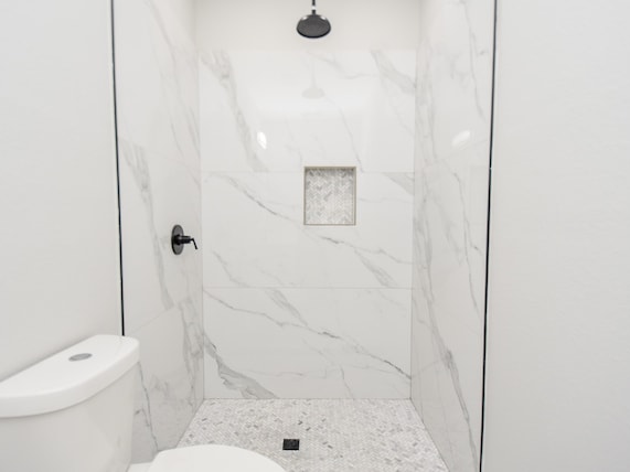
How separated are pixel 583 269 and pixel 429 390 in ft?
3.82

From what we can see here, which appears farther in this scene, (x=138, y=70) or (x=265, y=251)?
(x=265, y=251)

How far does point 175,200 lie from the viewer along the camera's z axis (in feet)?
5.16

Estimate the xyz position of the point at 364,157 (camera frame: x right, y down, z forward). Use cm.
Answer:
(28, -45, 192)

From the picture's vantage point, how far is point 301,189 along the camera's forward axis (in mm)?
1922

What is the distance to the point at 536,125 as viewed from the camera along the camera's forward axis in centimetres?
90

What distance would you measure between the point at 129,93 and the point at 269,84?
2.90 ft

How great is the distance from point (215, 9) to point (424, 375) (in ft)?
7.55

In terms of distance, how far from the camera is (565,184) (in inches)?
31.6

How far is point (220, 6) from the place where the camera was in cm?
187

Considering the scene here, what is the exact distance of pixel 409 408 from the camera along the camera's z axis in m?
1.91

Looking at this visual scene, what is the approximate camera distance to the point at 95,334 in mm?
991

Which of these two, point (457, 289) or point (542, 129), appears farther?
point (457, 289)

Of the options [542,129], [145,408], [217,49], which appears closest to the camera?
[542,129]

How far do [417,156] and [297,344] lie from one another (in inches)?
50.6

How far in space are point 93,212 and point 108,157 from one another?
8.0 inches

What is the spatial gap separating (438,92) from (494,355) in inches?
45.9

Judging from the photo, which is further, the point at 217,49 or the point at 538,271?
the point at 217,49

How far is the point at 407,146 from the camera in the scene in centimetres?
192

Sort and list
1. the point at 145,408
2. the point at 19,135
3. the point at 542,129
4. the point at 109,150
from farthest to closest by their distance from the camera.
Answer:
the point at 145,408 → the point at 109,150 → the point at 542,129 → the point at 19,135

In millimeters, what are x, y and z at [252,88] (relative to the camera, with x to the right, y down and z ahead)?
(-357, -833, 1883)

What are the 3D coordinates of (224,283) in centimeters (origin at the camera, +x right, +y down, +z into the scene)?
(-53, 28, 194)

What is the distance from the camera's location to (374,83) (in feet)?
6.20
